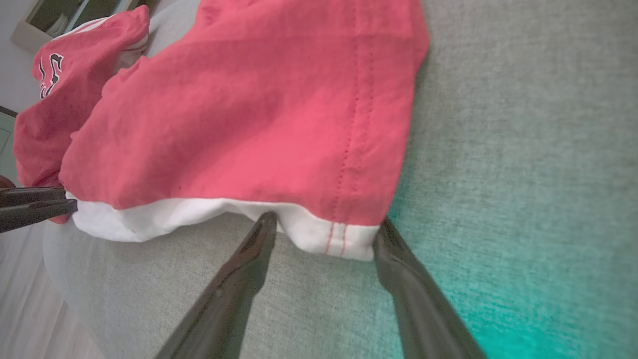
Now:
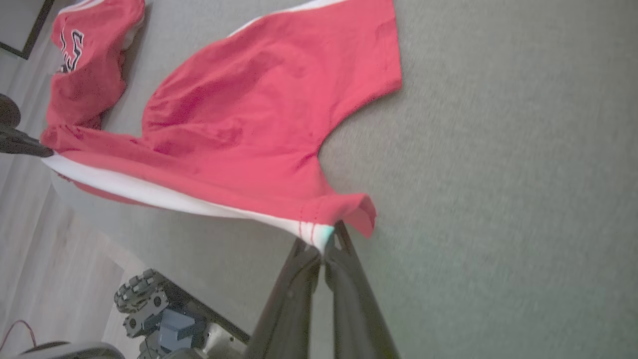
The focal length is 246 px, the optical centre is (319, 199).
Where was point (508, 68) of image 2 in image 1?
out of view
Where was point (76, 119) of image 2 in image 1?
[45, 168]
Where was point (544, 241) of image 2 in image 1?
out of view
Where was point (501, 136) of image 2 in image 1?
out of view
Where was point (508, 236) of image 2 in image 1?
out of view
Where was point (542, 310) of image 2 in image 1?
out of view
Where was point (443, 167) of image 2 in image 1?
out of view
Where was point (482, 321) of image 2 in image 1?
out of view
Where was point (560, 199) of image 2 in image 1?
out of view
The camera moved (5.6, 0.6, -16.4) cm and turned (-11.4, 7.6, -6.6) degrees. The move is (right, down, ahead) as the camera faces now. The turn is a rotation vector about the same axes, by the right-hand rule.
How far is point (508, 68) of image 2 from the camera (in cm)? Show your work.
Match in image 1: out of view, so can't triangulate
Depth ≈ 21.5 cm
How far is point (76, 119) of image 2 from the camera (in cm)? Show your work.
Match in image 1: (45, 168)
Lens distortion: too large to triangulate
Depth ≈ 35.8 cm
